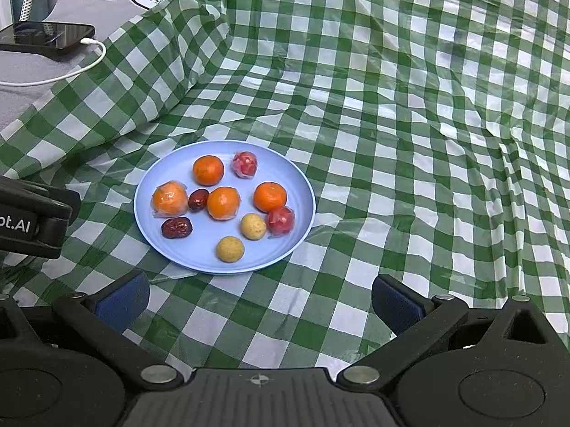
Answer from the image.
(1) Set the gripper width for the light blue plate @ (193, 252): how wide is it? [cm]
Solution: approx. 20.0 centimetres
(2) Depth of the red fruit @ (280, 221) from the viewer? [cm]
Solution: approx. 35.8 centimetres
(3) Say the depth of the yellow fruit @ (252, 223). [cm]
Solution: approx. 35.8 centimetres
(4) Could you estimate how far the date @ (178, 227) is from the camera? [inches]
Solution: approx. 13.8 inches
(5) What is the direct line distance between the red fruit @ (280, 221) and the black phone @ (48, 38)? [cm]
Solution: approx. 37.1 centimetres
